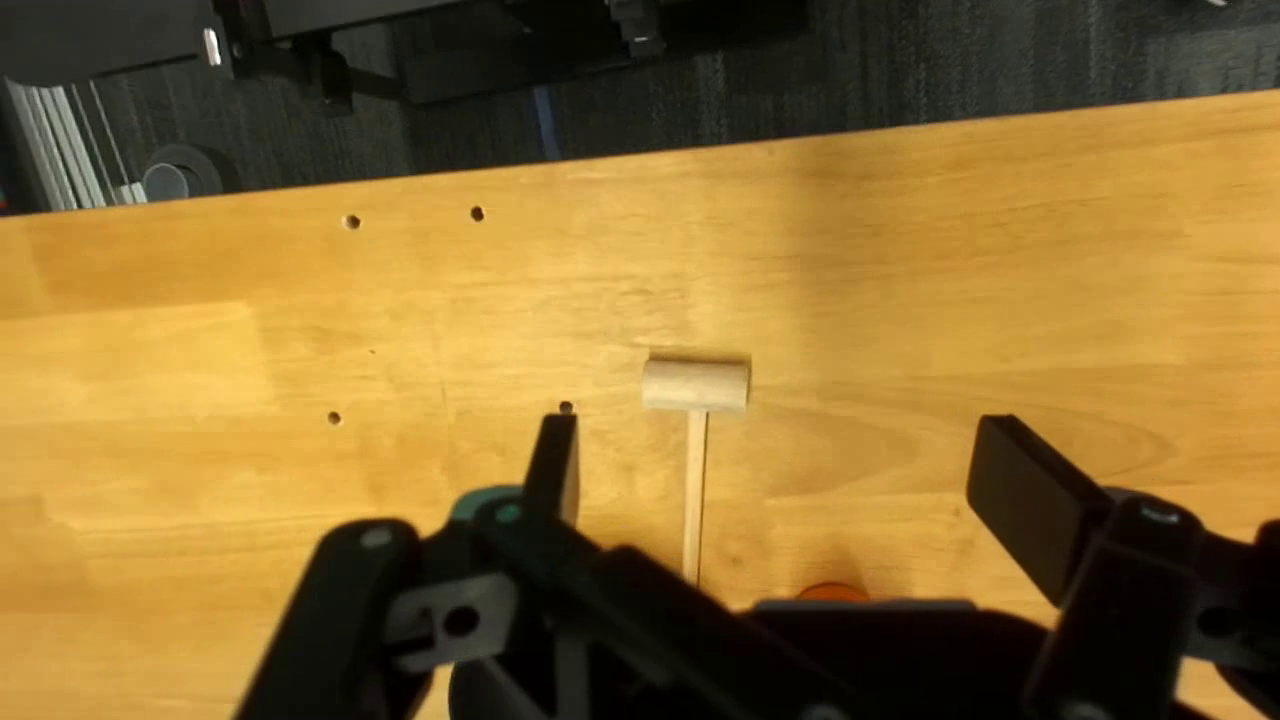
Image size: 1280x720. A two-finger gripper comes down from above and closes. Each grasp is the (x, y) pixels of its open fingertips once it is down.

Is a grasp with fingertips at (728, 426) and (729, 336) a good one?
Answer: Yes

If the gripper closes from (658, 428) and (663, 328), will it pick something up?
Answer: Yes

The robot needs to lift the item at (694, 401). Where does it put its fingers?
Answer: [[693, 417], [696, 343]]

